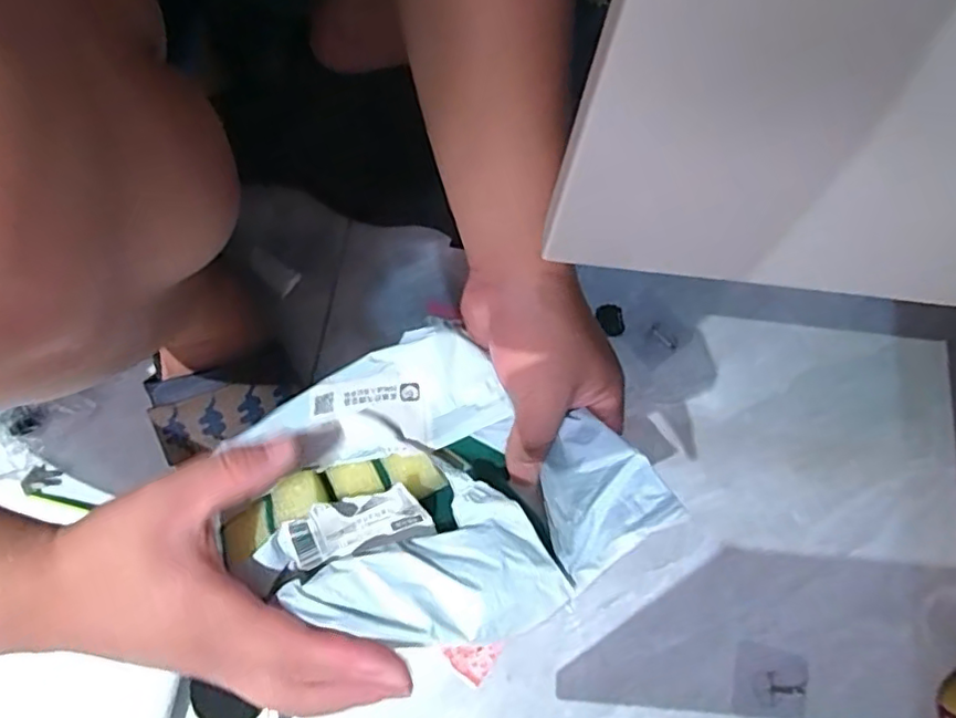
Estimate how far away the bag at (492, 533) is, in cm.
35.6
